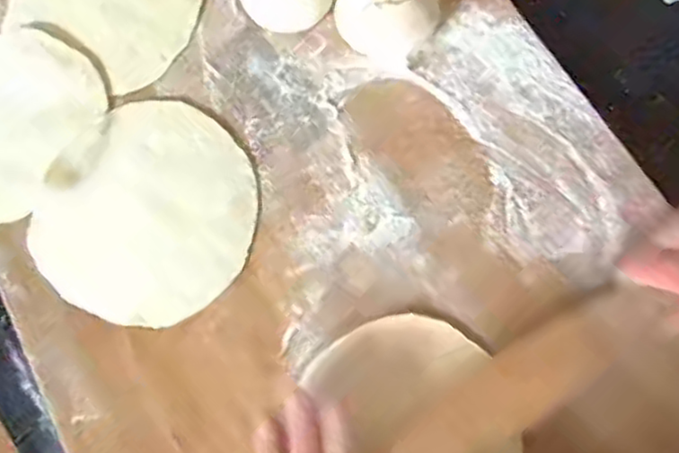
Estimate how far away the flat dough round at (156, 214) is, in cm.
45.1
